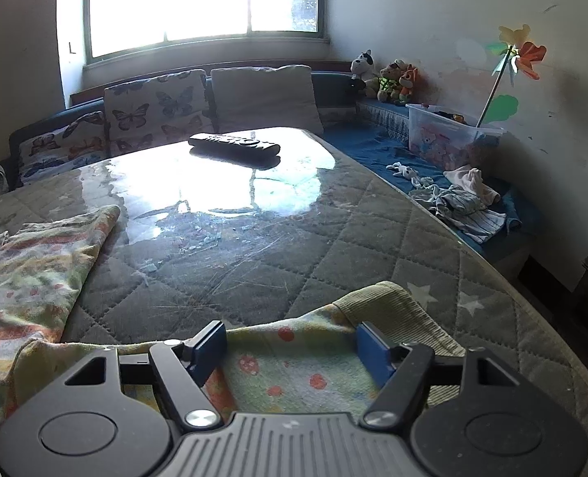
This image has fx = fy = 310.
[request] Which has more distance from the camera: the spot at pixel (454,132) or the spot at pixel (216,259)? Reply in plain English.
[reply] It would be the spot at pixel (454,132).
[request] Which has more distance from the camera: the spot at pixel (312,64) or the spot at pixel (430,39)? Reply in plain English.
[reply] It would be the spot at pixel (312,64).
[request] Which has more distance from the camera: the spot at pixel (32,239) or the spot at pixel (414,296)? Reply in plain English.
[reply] It would be the spot at pixel (32,239).
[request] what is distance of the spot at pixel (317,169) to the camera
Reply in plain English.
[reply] Approximately 37.8 cm.
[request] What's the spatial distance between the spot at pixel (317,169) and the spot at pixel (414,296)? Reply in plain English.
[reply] They're about 22.9 cm apart.
